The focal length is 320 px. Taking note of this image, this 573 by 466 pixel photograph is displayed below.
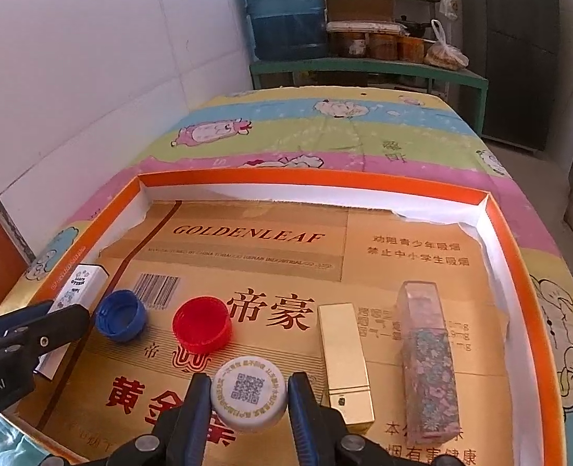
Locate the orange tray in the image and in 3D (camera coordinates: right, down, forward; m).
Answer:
[510, 258], at (0.141, 0.008, 0.164)

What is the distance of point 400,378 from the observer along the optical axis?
0.134 m

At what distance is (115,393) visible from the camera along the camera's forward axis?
13.4 cm

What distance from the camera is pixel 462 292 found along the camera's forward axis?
172 millimetres

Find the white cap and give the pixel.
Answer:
(250,394)

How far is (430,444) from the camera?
0.105 meters

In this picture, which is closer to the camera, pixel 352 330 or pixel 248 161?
pixel 352 330

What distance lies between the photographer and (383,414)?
12.2 cm

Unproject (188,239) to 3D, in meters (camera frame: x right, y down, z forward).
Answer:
(-0.071, 0.004, 0.226)

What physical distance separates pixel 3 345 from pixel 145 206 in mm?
200

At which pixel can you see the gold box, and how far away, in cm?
[345,360], 12.7 cm

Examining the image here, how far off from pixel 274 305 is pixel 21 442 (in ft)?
0.579

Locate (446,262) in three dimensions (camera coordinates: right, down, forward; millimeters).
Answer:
(107, 15, 194)

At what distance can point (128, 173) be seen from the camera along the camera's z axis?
0.361 metres

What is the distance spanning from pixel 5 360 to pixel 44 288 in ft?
0.367

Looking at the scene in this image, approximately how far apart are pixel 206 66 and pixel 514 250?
713 mm

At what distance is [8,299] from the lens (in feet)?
0.671

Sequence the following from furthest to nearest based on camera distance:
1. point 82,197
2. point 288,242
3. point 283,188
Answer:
point 82,197
point 283,188
point 288,242

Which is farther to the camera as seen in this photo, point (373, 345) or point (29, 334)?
point (373, 345)

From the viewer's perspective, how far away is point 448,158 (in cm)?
32.9
